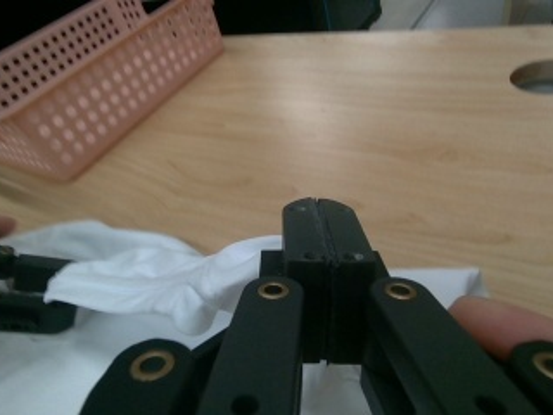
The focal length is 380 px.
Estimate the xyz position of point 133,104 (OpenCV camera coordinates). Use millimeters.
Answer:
(-151, -110, 402)

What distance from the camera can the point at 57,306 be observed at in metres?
0.208

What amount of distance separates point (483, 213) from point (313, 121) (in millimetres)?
160

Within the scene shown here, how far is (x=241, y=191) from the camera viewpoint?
11.23 inches

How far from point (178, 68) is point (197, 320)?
0.351m

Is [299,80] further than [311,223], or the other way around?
[299,80]

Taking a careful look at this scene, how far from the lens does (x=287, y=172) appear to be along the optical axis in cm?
28.5

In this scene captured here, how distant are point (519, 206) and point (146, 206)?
0.857 feet

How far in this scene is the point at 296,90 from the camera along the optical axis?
0.368 m

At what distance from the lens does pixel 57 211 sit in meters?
0.339

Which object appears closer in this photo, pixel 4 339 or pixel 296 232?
pixel 296 232

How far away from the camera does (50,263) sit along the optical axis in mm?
228

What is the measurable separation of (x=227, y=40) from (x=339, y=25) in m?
1.161

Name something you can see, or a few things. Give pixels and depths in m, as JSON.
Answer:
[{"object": "shirt", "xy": [142, 277], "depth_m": 0.208}, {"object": "basket", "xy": [83, 95], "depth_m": 0.355}]

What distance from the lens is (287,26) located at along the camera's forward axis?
1.317 m

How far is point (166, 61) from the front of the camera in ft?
1.386

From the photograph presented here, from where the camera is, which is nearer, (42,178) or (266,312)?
(266,312)

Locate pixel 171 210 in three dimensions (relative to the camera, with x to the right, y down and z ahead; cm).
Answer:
(-8.1, 0.2, 29.3)
